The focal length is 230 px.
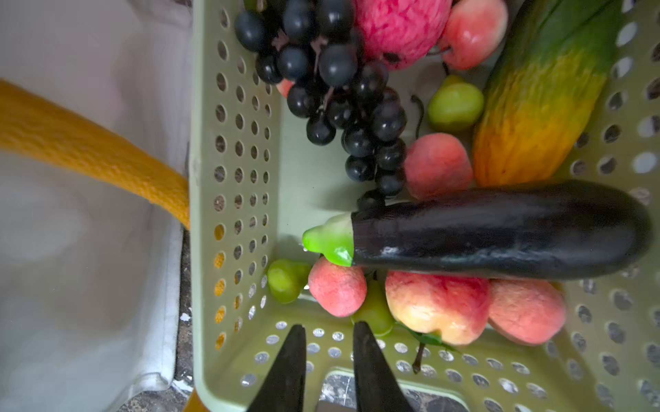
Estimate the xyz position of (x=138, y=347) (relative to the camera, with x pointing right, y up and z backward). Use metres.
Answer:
(-0.173, -0.122, -0.208)

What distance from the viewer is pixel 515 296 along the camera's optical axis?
135 mm

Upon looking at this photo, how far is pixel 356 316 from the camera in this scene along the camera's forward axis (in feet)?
0.535

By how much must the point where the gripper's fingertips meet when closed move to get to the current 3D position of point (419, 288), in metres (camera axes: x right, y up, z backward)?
(0.052, 0.005, -0.037)

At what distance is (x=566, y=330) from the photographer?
0.139 metres

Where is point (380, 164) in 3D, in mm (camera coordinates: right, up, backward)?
(29, 21, -132)

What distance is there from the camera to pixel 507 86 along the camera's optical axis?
0.425 feet

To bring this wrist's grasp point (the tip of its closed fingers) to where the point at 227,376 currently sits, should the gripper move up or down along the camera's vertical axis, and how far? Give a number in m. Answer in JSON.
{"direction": "down", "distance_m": 0.043}

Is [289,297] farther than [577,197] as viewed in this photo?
Yes

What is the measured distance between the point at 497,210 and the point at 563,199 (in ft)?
0.095

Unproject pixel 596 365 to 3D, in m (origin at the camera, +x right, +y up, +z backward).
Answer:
(0.140, -0.079, -0.120)

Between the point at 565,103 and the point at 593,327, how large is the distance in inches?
4.41

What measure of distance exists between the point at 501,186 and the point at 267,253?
156mm

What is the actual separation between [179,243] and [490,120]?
10.21 inches

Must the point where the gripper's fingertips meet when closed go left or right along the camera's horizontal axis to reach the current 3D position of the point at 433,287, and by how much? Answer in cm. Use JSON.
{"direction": "right", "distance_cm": 6.0}

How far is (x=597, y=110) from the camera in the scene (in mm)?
128

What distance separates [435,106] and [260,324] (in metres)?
0.188

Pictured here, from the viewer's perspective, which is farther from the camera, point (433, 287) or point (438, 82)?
point (438, 82)

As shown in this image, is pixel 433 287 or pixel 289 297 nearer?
pixel 433 287

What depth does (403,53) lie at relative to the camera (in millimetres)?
131

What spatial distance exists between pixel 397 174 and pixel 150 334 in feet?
0.852

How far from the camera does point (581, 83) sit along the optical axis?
0.113 metres

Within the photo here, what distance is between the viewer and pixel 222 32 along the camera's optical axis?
117 millimetres

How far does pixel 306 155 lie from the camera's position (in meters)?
0.184

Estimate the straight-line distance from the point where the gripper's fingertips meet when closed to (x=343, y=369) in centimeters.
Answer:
7.1
